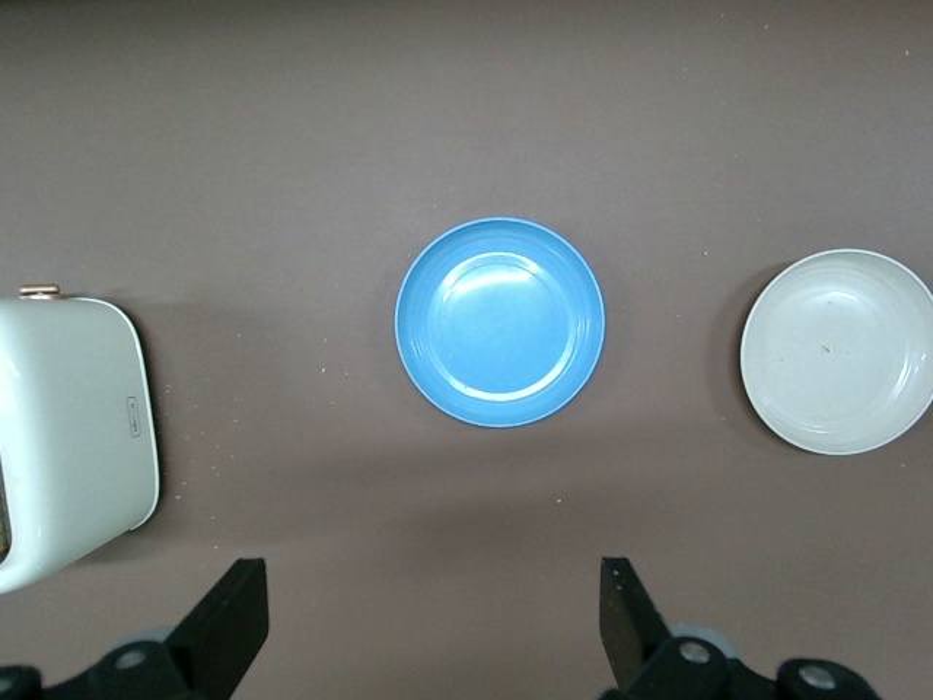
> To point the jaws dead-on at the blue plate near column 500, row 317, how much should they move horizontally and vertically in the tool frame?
Right by 38 millimetres, up by 66 millimetres.
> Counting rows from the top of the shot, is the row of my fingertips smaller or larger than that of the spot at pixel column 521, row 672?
Smaller.
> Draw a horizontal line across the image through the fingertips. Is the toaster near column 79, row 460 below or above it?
Above.
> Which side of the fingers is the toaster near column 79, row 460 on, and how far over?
Left by 303 millimetres.
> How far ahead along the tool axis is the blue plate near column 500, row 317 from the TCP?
392 millimetres.
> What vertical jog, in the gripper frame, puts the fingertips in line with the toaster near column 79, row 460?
Down by 45 millimetres.
